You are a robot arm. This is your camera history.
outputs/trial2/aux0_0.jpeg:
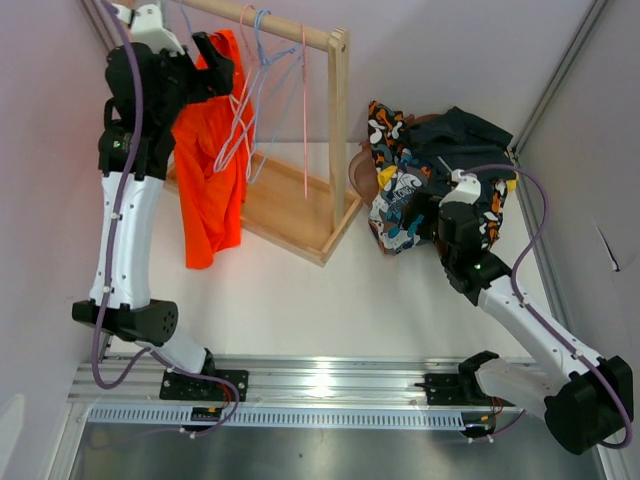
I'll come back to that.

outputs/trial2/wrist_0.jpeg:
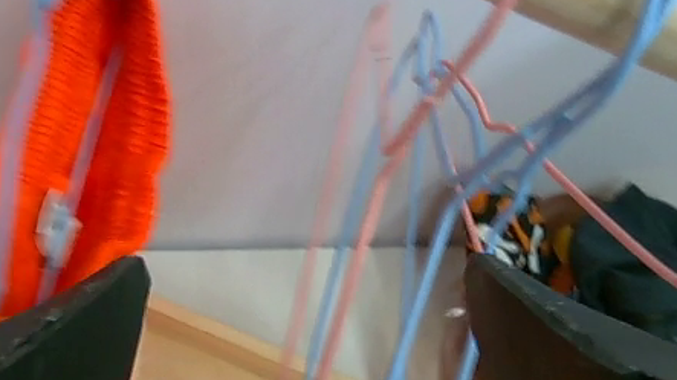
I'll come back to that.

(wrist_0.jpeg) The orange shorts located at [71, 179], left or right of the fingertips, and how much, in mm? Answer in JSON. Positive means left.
{"left_mm": 125}
